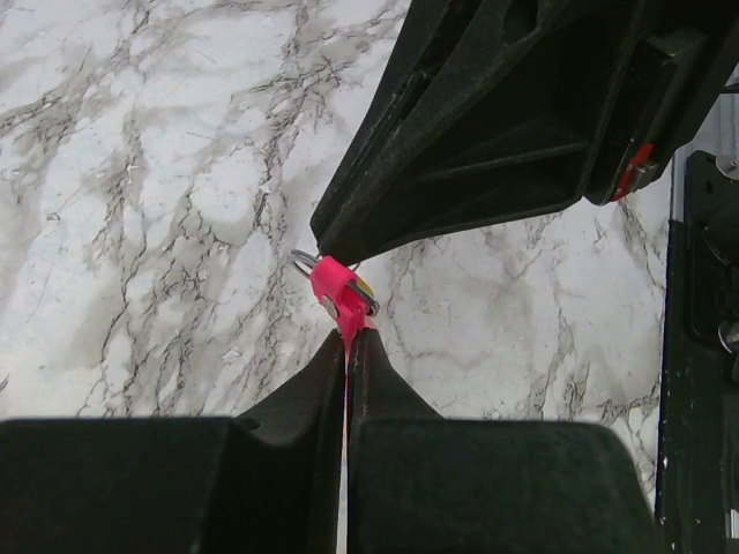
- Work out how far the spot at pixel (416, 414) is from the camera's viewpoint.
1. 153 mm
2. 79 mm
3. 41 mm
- 2
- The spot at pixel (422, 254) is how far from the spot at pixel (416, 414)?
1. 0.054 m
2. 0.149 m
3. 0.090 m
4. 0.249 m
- 4
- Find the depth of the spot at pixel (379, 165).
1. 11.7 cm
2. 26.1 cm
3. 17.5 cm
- 1
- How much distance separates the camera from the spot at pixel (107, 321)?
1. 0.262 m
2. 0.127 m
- 1
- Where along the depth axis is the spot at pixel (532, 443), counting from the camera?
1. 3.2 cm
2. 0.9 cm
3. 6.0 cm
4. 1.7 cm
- 1
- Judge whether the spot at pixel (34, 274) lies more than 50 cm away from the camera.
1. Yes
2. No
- 2
